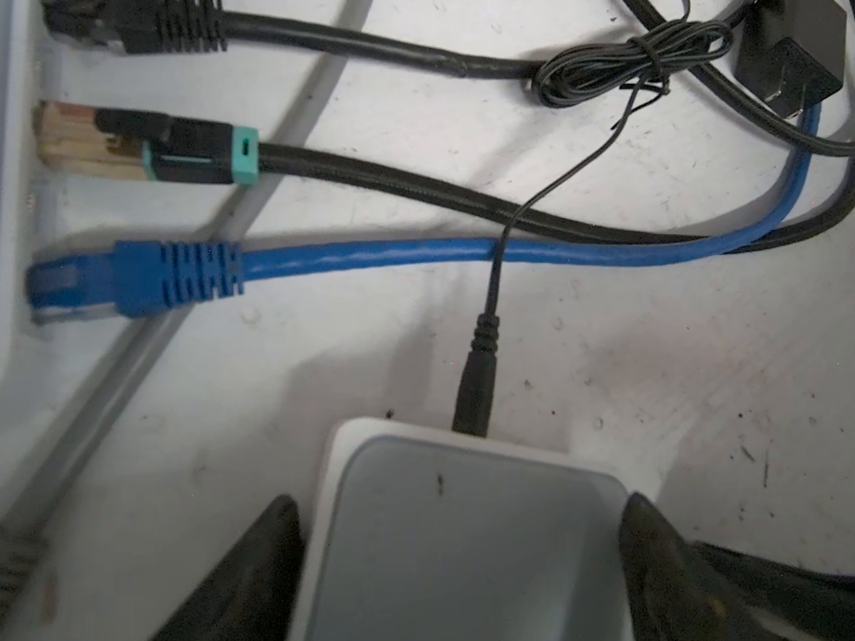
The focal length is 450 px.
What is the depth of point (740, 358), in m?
0.160
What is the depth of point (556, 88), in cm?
14.8
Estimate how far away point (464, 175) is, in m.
0.137
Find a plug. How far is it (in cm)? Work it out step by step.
Location: (789, 68)
Opposite edges: (750, 6), (839, 90)
Size in pixels = √((839 - 750)² + (90 - 6)²) = 122 px
True size ≈ 5.5 cm
Depth = focal length · true size / size in pixels = 450 · 5.5 / 122 = 20.3 cm
